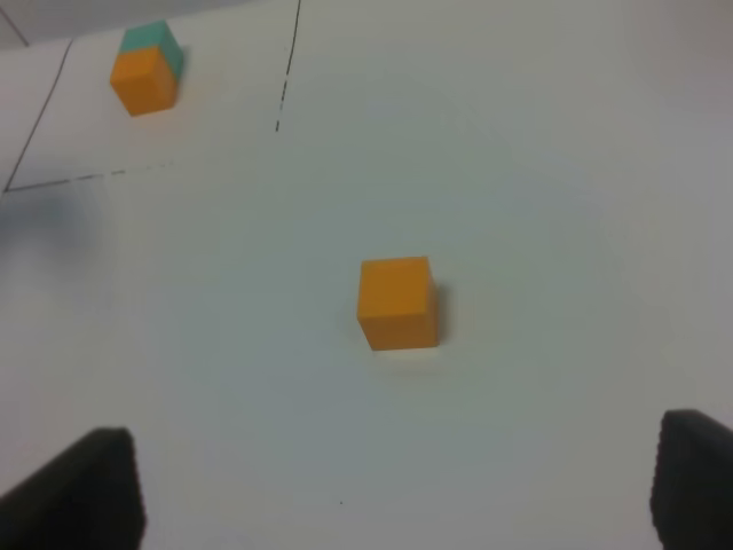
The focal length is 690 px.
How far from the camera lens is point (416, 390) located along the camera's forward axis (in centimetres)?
39.3

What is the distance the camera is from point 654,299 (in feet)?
1.282

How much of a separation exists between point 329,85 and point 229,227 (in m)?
0.164

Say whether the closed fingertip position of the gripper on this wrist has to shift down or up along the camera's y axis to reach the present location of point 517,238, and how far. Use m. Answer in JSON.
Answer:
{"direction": "up", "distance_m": 0.057}

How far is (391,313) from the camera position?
0.373 meters

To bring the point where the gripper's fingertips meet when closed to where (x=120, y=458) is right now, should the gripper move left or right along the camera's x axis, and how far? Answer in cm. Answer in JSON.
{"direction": "left", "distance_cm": 4.4}

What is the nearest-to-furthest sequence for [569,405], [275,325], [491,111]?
1. [569,405]
2. [275,325]
3. [491,111]

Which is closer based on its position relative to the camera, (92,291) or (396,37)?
(92,291)

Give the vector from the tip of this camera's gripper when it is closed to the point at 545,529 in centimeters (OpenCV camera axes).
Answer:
(8.2, 8.9, 21.2)

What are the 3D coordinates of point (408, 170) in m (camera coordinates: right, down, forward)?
(0.032, -0.080, 0.503)

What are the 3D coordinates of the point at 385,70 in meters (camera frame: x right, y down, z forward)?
(0.018, -0.176, 0.582)

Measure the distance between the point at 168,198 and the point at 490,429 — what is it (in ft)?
1.056

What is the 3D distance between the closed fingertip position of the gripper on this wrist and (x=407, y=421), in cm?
26.9

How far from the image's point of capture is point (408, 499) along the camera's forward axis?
1.171 feet

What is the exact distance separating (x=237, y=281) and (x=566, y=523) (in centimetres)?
26.2

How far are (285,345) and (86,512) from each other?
0.336 m

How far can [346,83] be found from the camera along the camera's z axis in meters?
0.586

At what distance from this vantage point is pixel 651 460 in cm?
33.9

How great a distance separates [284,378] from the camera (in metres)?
0.420

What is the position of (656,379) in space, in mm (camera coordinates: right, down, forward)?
(152, 52, 363)

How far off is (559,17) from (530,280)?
0.870ft

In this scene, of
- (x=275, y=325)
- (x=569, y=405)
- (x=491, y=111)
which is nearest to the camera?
(x=569, y=405)

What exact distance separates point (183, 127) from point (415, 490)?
390mm

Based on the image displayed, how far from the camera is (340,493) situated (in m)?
0.368

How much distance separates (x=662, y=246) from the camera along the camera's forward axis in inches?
16.16

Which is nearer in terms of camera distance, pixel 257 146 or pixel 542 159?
pixel 542 159

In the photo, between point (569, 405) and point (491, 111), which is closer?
point (569, 405)
